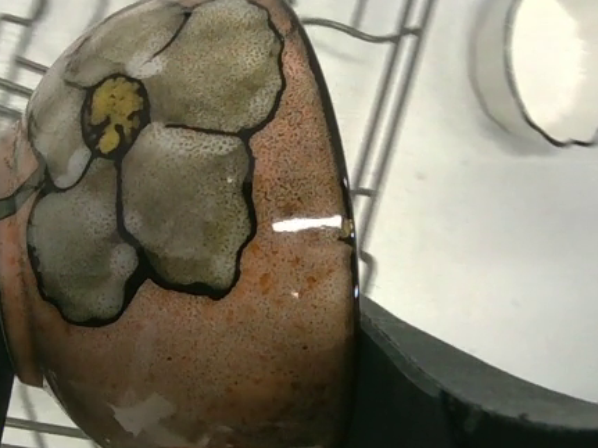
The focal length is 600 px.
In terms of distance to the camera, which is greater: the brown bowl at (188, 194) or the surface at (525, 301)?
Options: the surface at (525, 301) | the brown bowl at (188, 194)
the surface at (525, 301)
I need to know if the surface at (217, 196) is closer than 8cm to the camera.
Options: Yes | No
No
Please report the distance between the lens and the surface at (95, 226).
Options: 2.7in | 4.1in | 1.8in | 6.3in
4.1in
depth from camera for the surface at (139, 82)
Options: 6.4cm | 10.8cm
10.8cm
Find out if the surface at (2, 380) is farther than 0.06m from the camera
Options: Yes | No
Yes
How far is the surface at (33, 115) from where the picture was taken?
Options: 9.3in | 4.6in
4.6in
